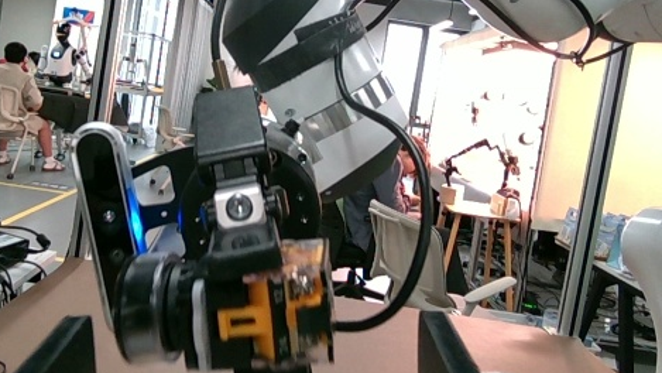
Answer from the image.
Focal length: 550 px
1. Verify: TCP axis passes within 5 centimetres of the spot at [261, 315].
Yes
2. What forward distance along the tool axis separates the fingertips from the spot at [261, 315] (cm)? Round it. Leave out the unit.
5
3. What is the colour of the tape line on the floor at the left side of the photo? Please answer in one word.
Yellow
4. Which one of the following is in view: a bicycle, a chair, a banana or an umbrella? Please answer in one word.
Chair
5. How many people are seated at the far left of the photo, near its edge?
There is one person seated at the far left of the photo.
